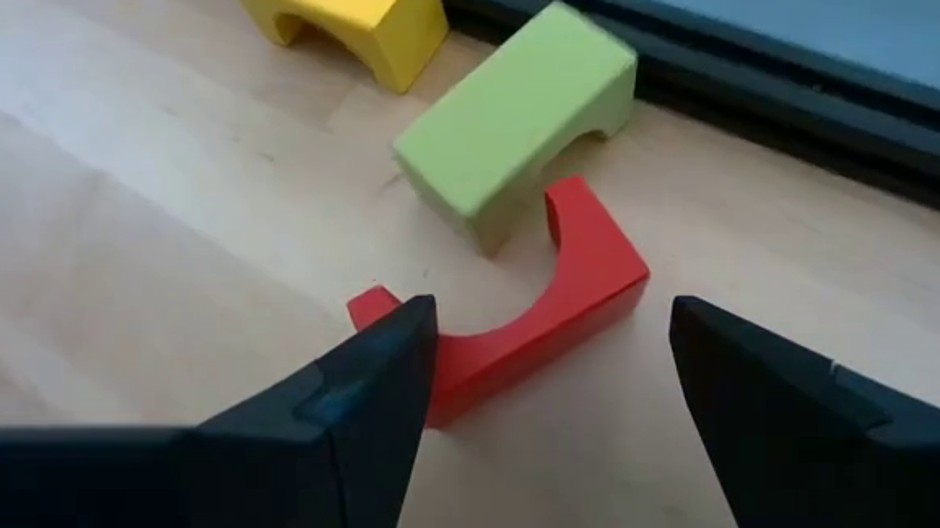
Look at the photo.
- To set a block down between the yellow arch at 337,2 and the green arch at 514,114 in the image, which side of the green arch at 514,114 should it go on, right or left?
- Left.
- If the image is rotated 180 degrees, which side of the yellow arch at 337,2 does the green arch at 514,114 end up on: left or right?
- Left.
